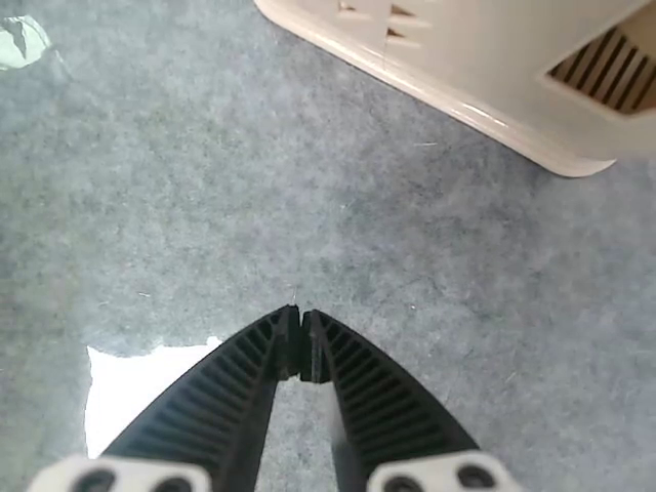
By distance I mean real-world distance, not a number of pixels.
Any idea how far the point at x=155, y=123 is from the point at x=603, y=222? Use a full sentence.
Going straight from the point at x=155, y=123 to the point at x=603, y=222 covers 16.4 cm.
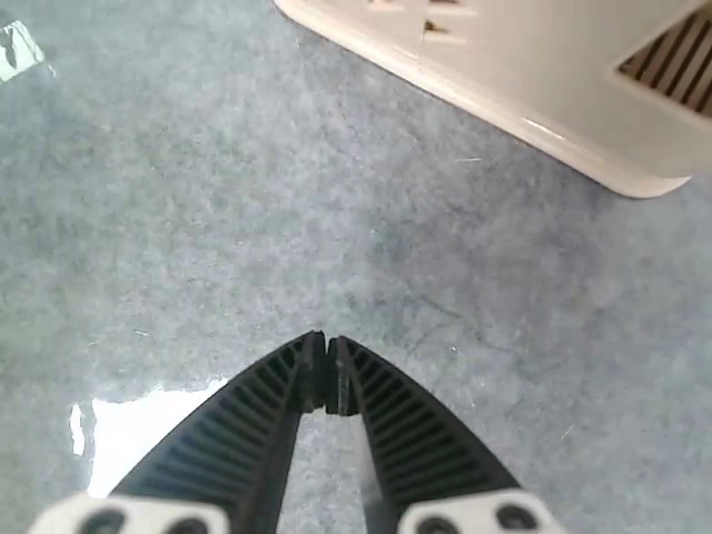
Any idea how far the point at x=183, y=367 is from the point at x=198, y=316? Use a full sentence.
Going straight from the point at x=183, y=367 to the point at x=198, y=316 covers 1.8 cm.
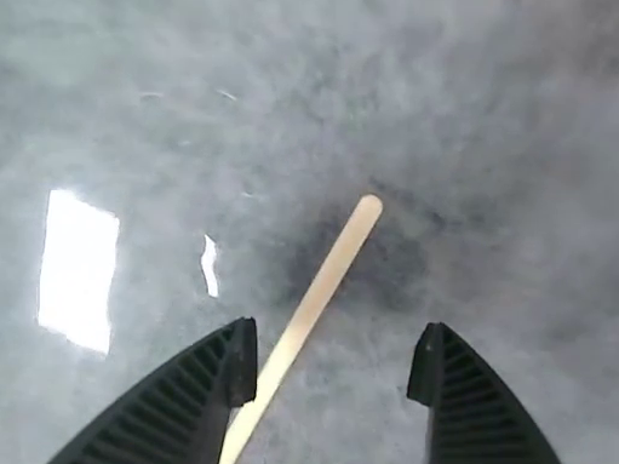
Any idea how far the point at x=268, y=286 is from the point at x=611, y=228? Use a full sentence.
Going straight from the point at x=268, y=286 to the point at x=611, y=228 covers 8.2 cm.
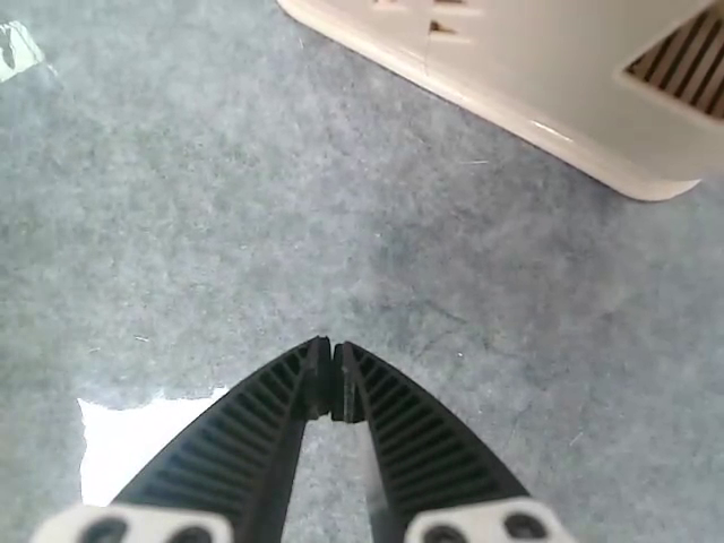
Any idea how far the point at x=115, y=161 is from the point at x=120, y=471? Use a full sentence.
Going straight from the point at x=115, y=161 to the point at x=120, y=471 covers 9.9 cm.
